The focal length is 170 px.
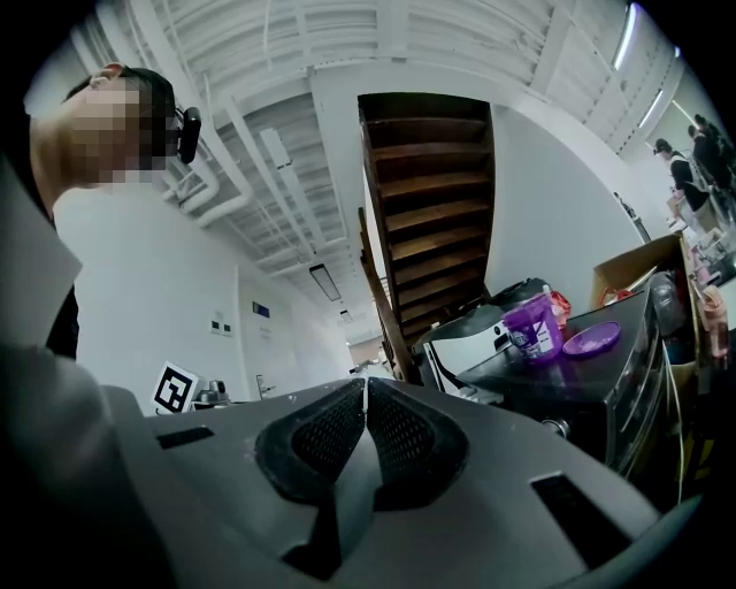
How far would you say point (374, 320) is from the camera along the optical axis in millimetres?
4533

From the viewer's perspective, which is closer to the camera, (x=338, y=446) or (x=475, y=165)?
(x=338, y=446)

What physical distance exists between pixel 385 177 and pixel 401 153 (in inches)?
8.92

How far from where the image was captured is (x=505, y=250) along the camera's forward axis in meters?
1.53

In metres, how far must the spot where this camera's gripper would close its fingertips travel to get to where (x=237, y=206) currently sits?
1.43

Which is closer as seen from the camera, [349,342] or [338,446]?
[338,446]

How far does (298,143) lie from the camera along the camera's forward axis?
3.450 ft

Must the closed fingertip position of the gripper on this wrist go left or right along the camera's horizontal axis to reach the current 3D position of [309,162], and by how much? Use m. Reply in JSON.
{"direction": "left", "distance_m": 0.475}

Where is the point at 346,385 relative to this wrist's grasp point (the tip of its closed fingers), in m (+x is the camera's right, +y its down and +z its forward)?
(-0.004, 0.001, -0.013)

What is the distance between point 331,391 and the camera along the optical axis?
0.273 feet

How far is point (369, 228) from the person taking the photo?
1.88 m

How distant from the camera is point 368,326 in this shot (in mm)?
4572

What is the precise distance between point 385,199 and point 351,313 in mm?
3309

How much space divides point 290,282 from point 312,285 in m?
0.46

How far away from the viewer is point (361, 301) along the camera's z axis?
165.02 inches

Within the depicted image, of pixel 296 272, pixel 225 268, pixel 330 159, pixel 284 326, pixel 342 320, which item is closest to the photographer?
pixel 330 159

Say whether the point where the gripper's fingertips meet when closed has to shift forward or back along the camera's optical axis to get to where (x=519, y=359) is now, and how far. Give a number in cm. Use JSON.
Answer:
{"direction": "forward", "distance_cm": 35.5}

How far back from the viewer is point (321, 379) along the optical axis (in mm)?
2641

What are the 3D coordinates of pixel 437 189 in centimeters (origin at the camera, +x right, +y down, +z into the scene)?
(61.3, -90.1, 129.9)

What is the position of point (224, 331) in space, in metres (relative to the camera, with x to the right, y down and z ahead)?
(-1.015, 0.273, 1.030)

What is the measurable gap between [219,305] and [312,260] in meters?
1.21

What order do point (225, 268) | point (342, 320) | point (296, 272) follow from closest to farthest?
point (225, 268) → point (296, 272) → point (342, 320)

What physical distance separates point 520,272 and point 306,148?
90.12 inches

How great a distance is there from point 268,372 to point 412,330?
1.71 metres

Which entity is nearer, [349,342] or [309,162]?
[309,162]

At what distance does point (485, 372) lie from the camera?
523mm

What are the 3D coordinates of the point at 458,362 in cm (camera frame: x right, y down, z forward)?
(51.6, 38.7, 86.9)
